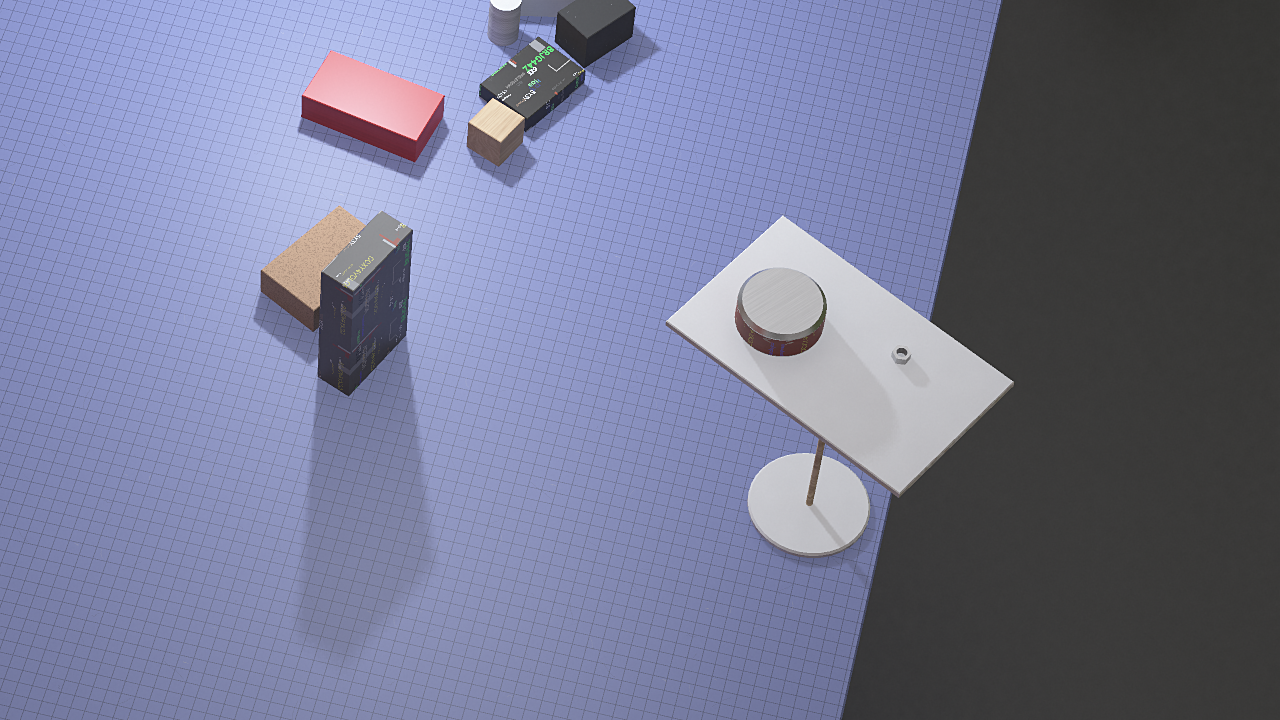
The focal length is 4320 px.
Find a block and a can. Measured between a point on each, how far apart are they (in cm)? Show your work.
Block: at (495, 132), depth ~ 449.4 cm
Can: at (780, 312), depth ~ 406.4 cm
Difference in the image plane ~ 34.2 cm
Depth difference = 449.4 - 406.4 = 43.0 cm
Total distance = sqrt(difference in the image plane**2 + depth difference**2) = sqrt(34.2**2 + 43.0**2) = 54.9 cm
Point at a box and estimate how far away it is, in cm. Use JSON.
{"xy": [594, 28], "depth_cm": 457.5}
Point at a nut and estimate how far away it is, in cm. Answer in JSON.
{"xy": [901, 350], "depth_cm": 408.8}
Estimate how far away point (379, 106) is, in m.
4.508
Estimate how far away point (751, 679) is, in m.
4.183
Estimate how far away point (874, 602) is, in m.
5.207
